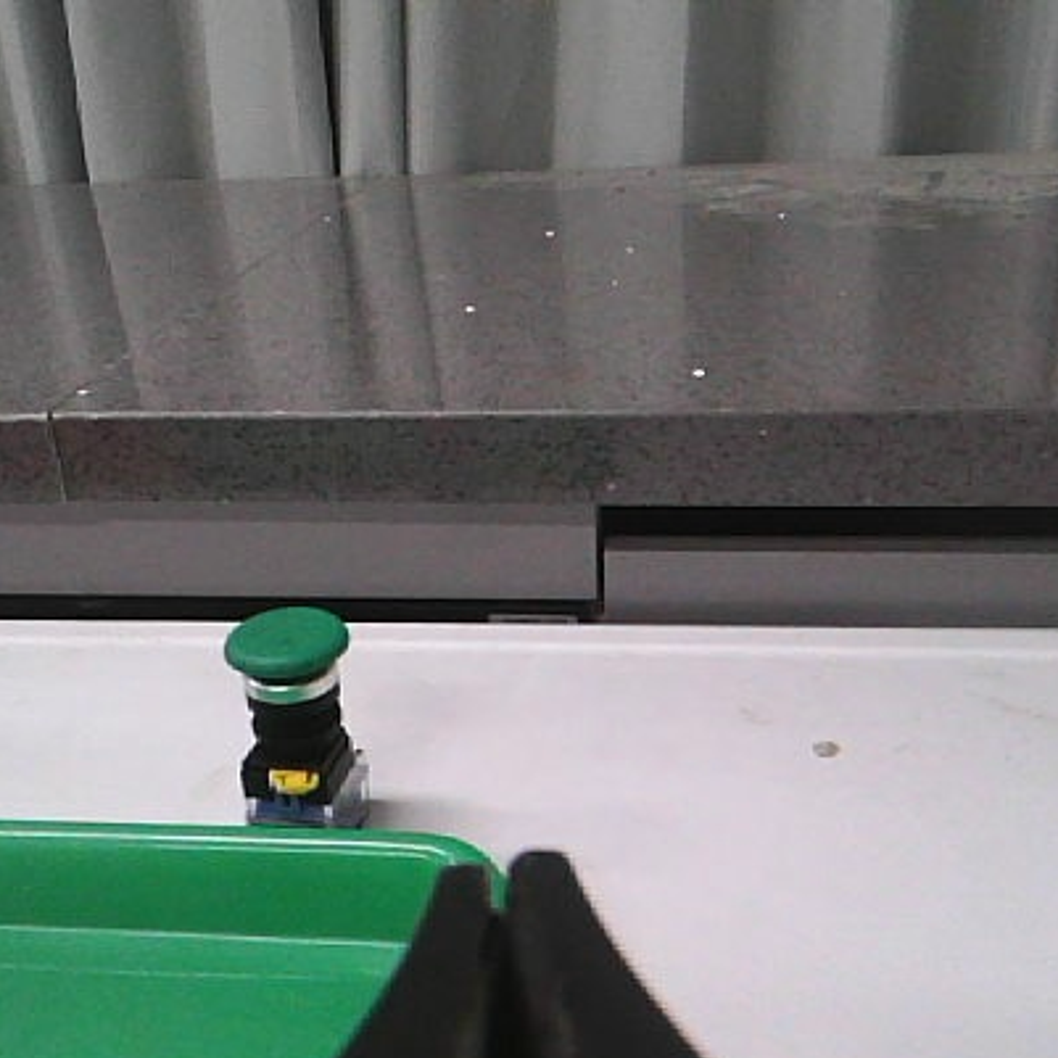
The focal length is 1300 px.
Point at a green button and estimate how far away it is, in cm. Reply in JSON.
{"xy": [291, 645], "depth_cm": 39.4}
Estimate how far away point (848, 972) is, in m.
0.366
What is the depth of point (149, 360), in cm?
60.7
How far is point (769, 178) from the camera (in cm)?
101.5
